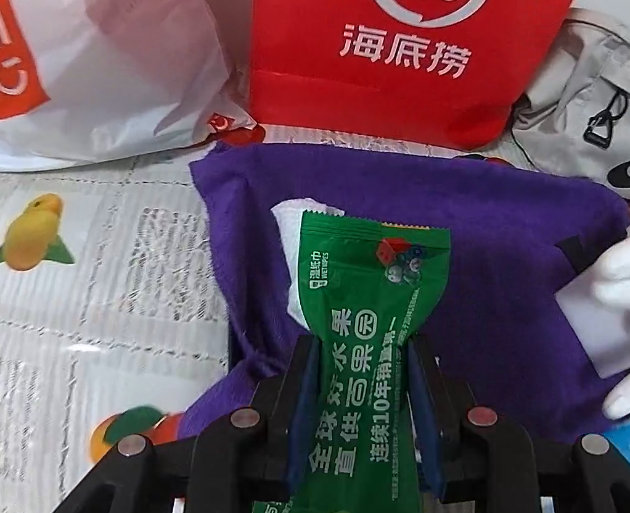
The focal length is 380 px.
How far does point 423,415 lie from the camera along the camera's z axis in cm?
8.5

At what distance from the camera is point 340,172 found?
252 mm

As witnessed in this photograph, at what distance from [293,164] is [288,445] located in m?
0.197

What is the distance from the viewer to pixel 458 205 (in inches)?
10.97

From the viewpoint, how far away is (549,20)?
20.0cm

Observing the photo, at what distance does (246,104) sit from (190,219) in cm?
12.0

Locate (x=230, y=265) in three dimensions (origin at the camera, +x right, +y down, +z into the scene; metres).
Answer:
(-0.045, 0.005, 0.198)

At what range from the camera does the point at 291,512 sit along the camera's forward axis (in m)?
0.097

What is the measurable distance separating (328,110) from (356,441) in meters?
0.259

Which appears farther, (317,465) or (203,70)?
(203,70)

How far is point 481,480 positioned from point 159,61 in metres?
0.256

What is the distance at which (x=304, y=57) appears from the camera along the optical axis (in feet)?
0.831

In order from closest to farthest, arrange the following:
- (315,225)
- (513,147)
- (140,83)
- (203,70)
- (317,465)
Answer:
(317,465)
(315,225)
(140,83)
(203,70)
(513,147)

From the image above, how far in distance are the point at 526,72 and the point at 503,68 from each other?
2.2cm

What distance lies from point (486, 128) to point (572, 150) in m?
0.097

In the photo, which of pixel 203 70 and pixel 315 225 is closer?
pixel 315 225

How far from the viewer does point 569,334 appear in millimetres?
234

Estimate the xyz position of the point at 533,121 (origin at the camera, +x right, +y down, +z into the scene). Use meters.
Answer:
(0.218, -0.138, 0.320)

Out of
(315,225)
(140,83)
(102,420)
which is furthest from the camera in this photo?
(140,83)

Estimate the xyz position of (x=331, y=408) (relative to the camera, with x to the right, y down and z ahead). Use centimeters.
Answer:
(0.4, 4.7, 11.2)

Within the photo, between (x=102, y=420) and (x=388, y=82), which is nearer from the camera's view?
(x=102, y=420)

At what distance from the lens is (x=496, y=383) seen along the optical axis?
0.211 metres

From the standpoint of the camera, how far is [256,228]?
225 millimetres
